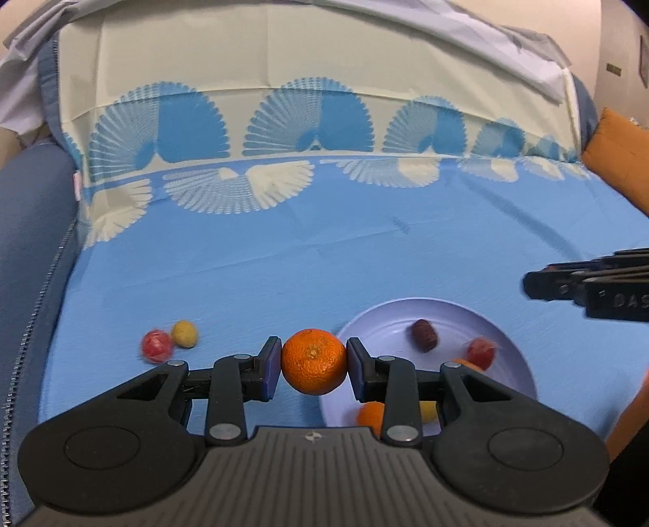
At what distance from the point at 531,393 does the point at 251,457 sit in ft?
0.88

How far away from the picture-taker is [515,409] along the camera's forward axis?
0.06 metres

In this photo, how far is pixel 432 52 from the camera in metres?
0.53

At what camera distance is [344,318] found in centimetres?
30.4

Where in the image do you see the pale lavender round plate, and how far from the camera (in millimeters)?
(515, 357), 235 millimeters

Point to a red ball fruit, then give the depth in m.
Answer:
[156,345], 0.237 m

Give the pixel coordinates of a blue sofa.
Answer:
(32, 251)

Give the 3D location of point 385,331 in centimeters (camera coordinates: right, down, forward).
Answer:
(6.7, 5.8, 28.2)

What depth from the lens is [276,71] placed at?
46.0 cm

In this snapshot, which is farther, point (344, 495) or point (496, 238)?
point (496, 238)

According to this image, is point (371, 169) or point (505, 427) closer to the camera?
point (505, 427)

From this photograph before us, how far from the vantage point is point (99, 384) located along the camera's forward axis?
21.6cm

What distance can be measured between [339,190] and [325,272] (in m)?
0.20

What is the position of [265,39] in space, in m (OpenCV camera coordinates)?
(-0.092, -0.418, 0.421)

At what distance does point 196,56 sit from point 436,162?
1.805 feet

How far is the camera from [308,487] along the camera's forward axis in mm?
45

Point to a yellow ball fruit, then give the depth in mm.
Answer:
(185,334), 257 mm

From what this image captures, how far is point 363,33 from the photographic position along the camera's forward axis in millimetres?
469

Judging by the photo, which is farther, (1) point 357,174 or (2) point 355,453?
(1) point 357,174

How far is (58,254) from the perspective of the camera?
0.992ft

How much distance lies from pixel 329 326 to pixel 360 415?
11.3 centimetres

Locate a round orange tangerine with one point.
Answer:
(314,361)
